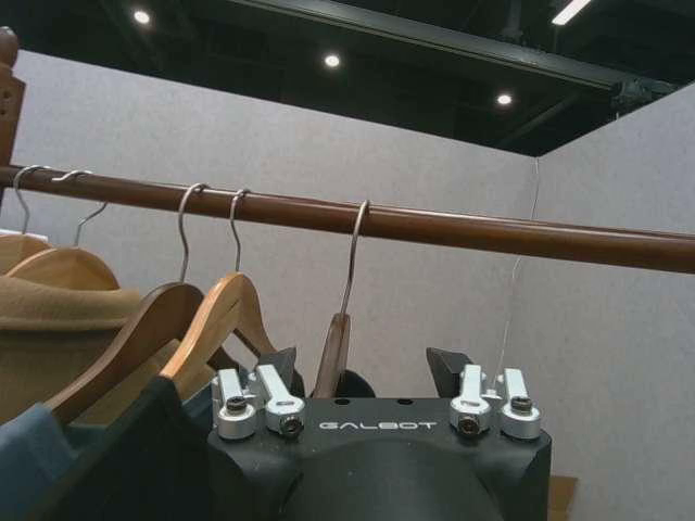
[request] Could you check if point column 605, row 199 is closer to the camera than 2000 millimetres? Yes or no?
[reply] yes
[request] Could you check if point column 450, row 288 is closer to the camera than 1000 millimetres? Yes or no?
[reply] no
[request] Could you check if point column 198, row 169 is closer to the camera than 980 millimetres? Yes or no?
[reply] no
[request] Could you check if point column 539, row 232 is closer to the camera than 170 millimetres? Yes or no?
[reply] no
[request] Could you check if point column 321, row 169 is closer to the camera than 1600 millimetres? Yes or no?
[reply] no
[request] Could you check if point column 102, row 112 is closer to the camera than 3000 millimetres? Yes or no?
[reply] yes
